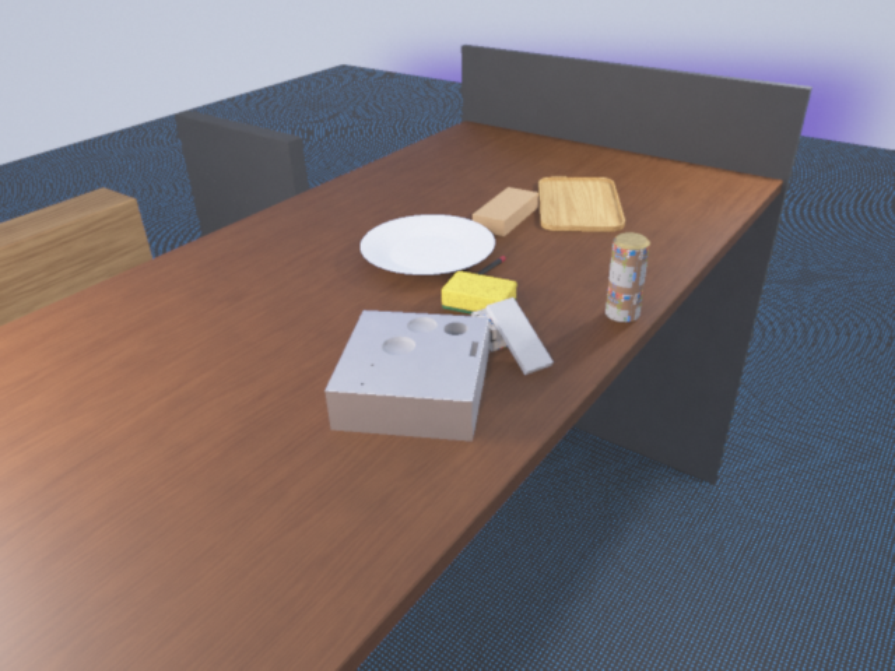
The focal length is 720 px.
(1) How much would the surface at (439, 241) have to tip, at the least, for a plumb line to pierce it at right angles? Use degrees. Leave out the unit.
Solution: 2
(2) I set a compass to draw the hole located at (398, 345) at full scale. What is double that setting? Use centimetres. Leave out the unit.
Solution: 5
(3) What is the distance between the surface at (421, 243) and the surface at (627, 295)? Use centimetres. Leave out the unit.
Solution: 44
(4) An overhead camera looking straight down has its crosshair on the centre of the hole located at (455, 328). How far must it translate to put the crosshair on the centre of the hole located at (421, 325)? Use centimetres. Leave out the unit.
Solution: 5
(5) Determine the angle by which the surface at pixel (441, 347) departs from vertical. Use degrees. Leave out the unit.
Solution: 90
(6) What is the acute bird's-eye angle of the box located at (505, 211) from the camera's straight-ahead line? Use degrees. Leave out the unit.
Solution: 31
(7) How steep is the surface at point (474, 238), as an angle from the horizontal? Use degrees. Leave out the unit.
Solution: 23
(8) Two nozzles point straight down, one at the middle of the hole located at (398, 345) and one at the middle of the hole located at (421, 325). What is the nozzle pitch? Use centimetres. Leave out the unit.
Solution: 6
